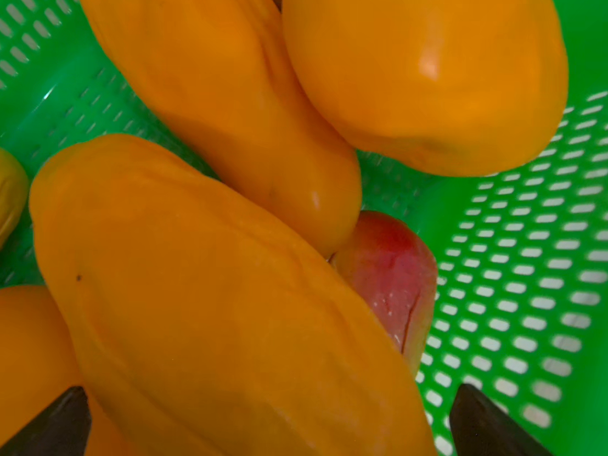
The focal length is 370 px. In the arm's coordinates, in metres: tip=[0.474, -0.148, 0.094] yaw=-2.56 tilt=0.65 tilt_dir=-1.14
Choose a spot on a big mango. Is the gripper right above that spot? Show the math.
Big mango: at (240, 364)
Where the gripper would land: (275, 408)
Offset right in the image: about -0.010 m
Offset up in the image: about 0.016 m
Image right, in the arm's axes = (cos(yaw), sin(yaw)) = (cos(-2.56), sin(-2.56)) = (-0.836, -0.549)
Image up, in the arm's axes = (-sin(yaw), cos(yaw)) = (0.549, -0.836)
Move = offset right * image right + offset up * image up = -0.010 * (-0.836, -0.549) + 0.016 * (0.549, -0.836) = (0.017, -0.008) m
Goal = tip + move = (0.474, -0.148) + (0.017, -0.008) = (0.491, -0.156) m
Length of the move = sqrt(0.017^2 + (-0.008)^2) = 0.019 m
Lined up (within 0.02 m)? 0.019 < 0.02, so yes
